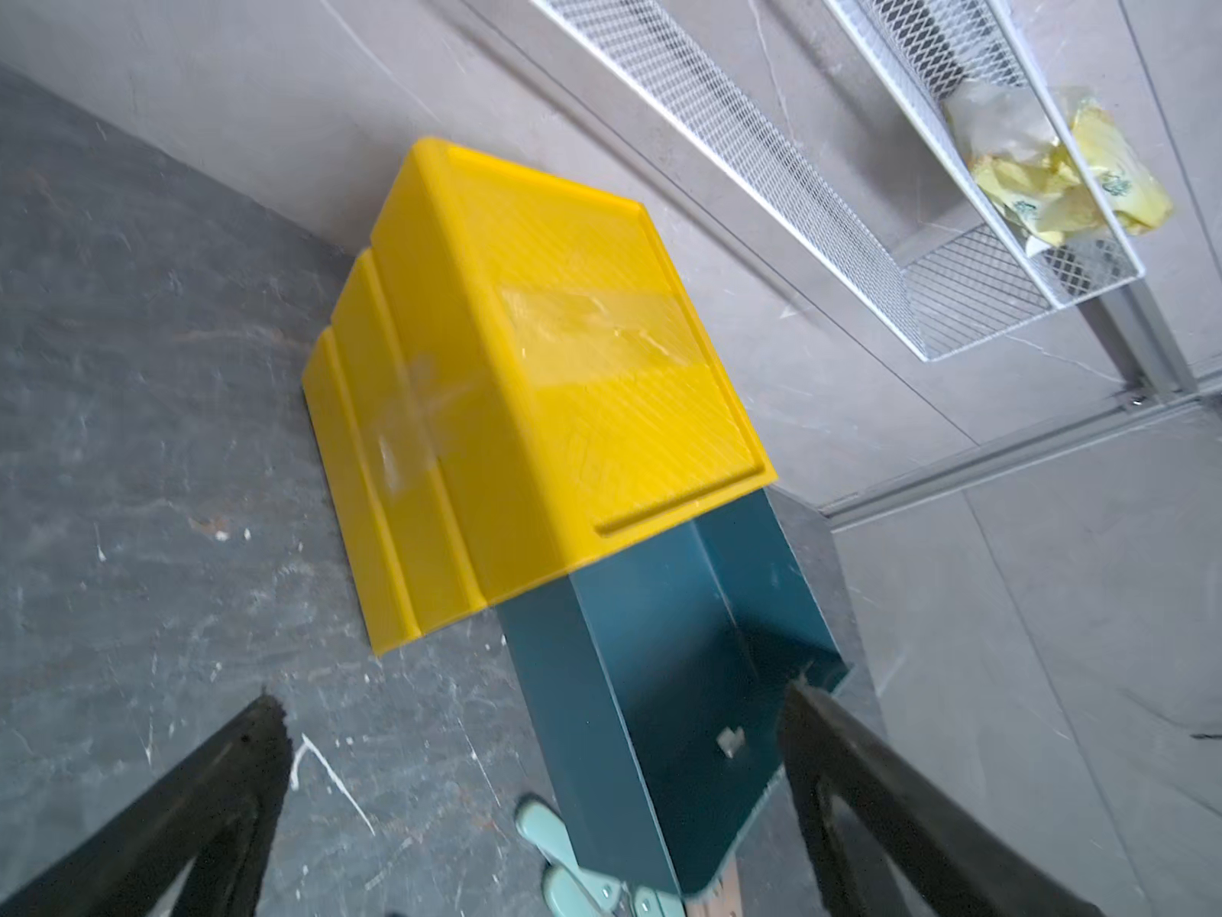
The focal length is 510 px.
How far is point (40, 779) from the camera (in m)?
0.241
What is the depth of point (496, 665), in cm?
40.0
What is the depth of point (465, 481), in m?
0.241
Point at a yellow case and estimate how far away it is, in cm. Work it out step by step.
Position in the image: (527, 412)
Edges: (403, 165), (577, 567)
Size in the image = sqrt((577 - 403)^2 + (567 - 165)^2) = 438 px
Real size: about 19.4 cm
Distance = focal length * real size / size in the image = 510 * 19.4 / 438 = 22.6 cm
